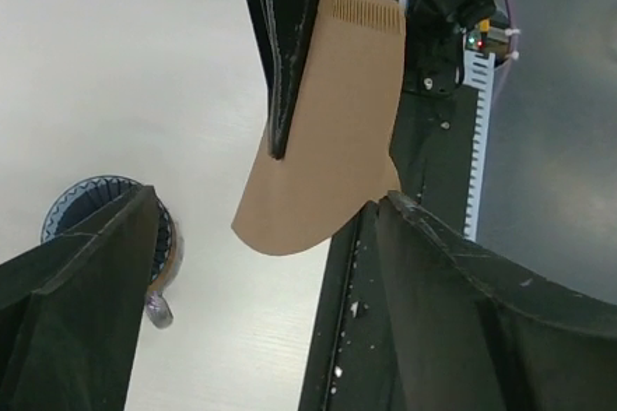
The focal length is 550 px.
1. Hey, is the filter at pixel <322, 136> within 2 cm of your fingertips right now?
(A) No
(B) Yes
A
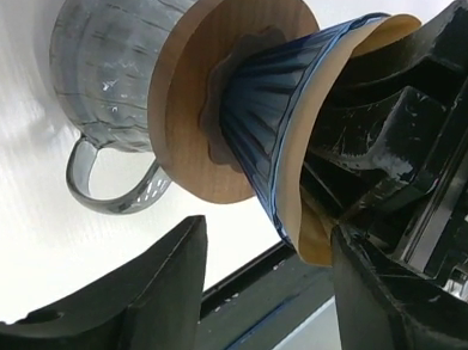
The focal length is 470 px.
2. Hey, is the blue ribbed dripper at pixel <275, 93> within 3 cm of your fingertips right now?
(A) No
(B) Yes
A
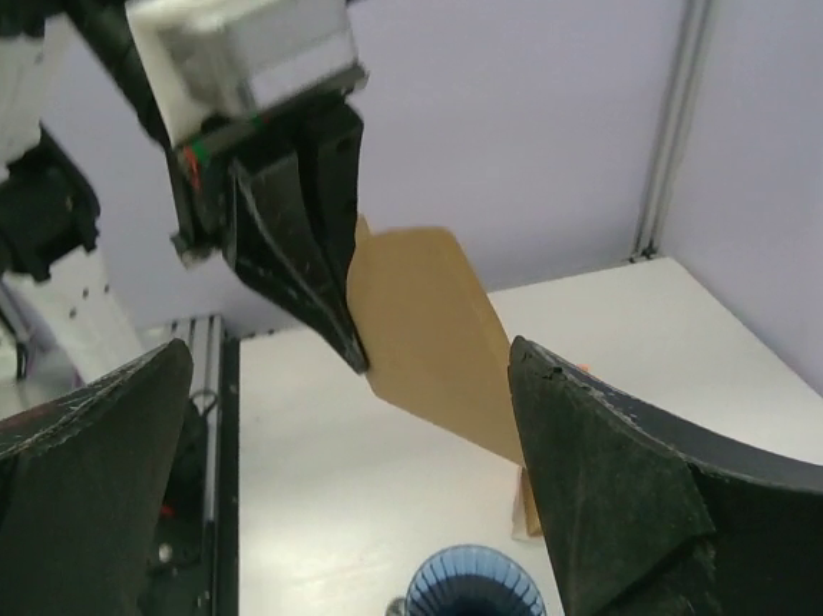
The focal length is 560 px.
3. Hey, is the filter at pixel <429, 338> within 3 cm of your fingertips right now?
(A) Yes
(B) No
B
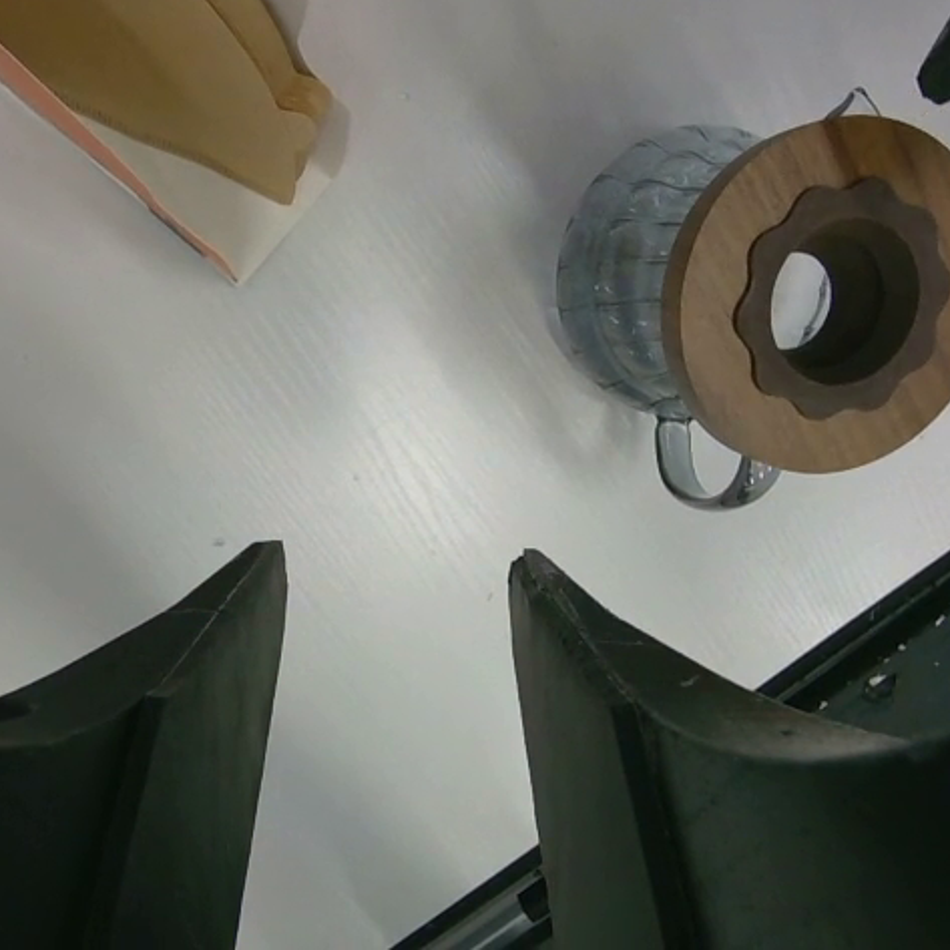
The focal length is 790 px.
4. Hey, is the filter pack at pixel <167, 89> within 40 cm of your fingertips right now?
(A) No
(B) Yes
B
